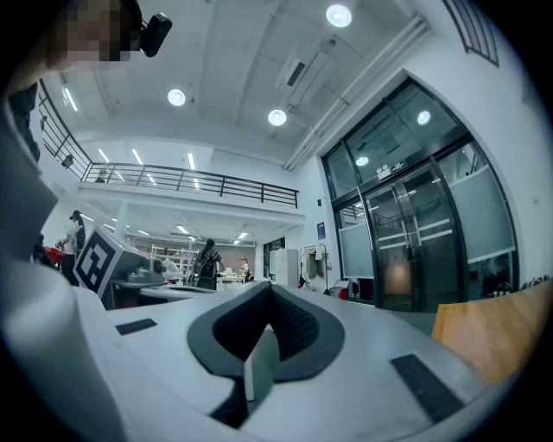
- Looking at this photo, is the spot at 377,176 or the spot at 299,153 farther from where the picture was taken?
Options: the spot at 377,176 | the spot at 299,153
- the spot at 299,153
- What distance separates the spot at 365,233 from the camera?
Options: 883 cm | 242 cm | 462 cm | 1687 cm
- 242 cm
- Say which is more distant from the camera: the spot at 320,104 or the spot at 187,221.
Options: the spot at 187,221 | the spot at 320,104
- the spot at 187,221
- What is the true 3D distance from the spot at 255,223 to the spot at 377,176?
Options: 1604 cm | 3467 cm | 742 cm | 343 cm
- 343 cm
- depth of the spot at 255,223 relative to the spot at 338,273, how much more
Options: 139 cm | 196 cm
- 139 cm
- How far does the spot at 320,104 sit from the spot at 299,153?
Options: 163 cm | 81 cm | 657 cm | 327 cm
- 163 cm
